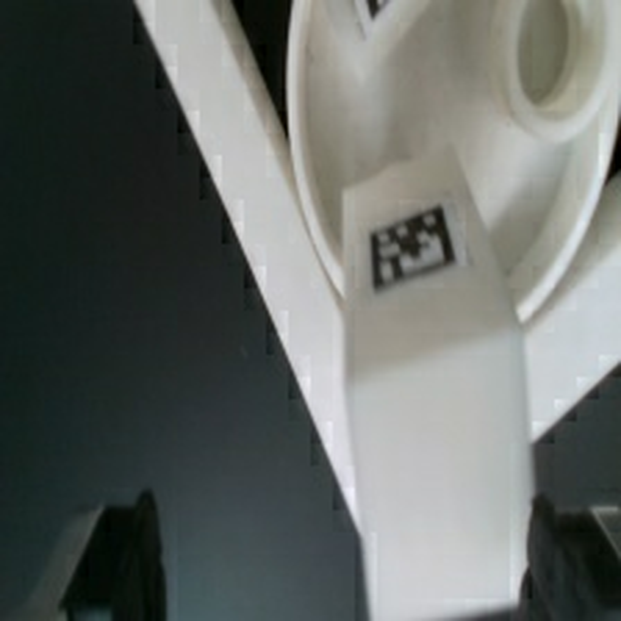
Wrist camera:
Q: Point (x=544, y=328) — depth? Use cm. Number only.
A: 14.3
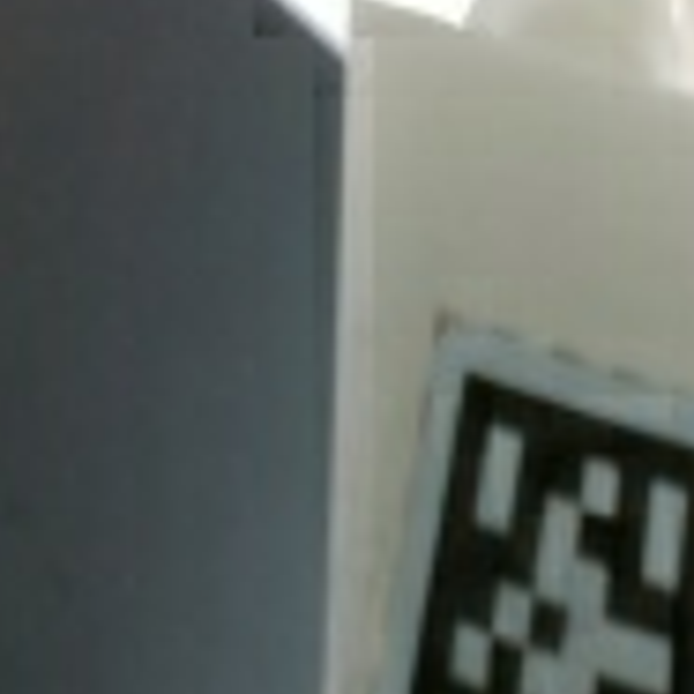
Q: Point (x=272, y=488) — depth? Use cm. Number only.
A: 26.5
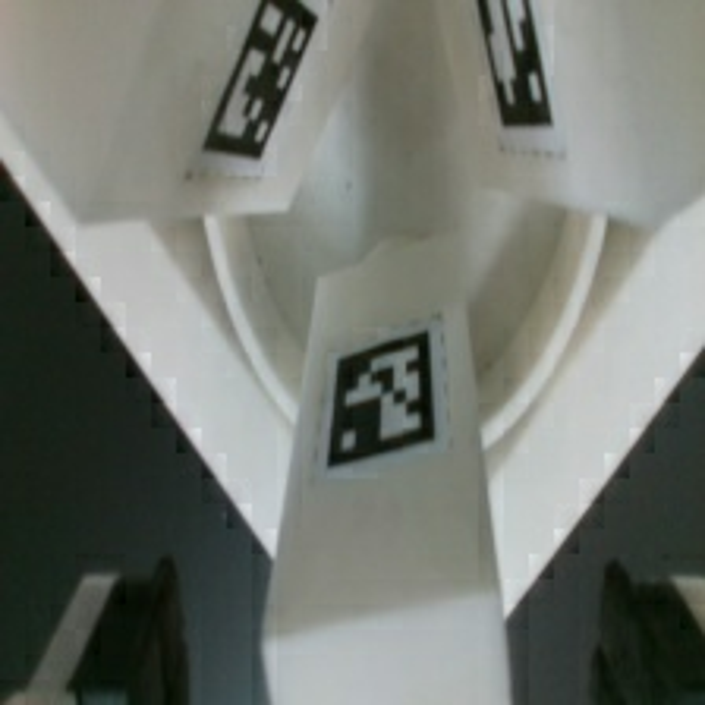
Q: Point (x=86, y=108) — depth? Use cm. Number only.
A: 6.5
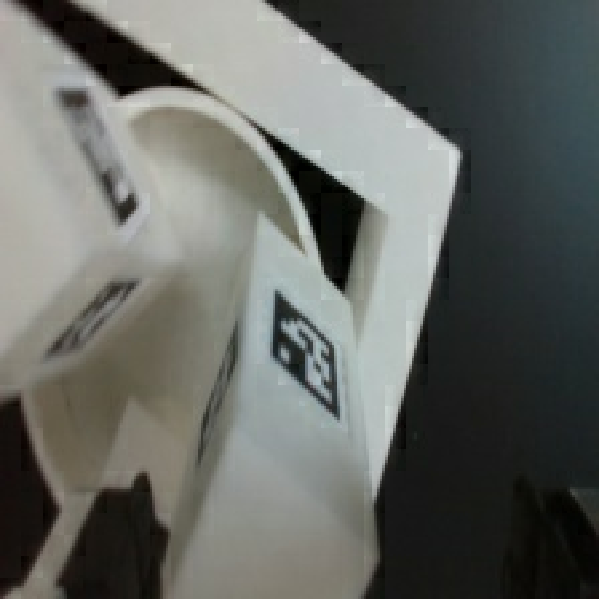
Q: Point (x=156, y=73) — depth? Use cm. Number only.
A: 15.4
